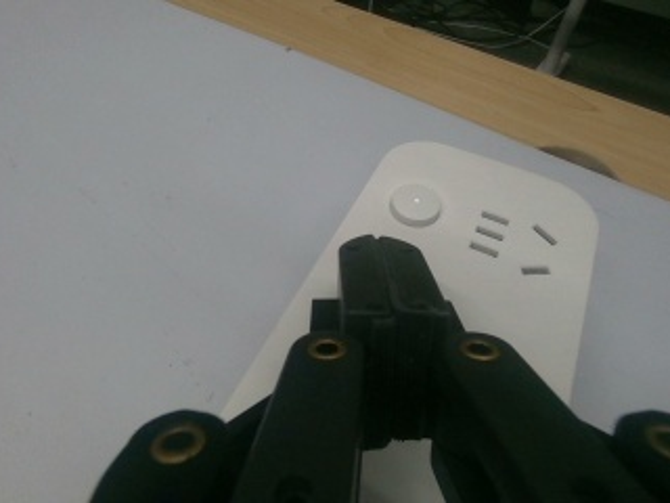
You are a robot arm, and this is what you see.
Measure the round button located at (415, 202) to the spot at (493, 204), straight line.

About 0.024 m

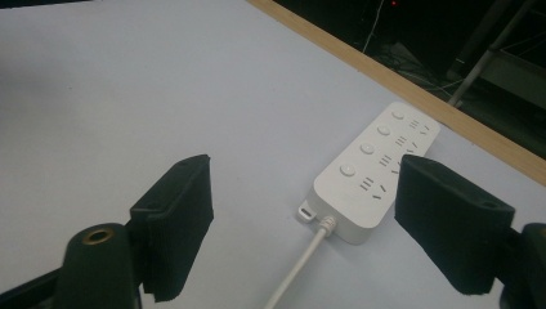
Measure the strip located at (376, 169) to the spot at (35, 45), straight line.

About 0.465 m

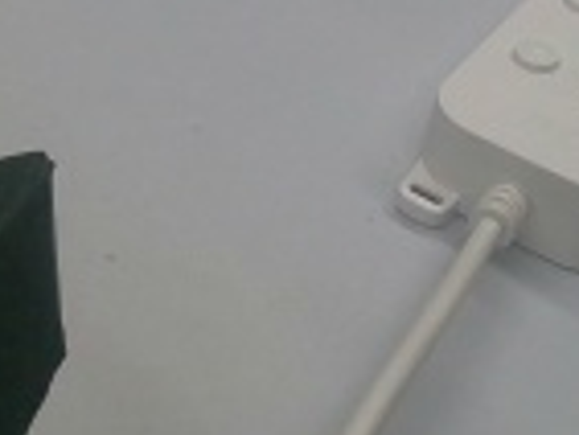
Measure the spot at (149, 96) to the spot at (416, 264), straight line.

About 0.106 m

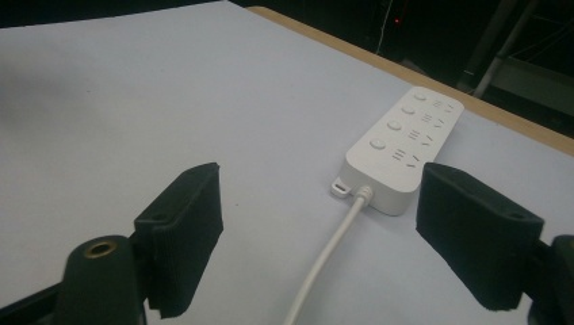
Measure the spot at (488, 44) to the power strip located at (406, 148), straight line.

About 1.635 m

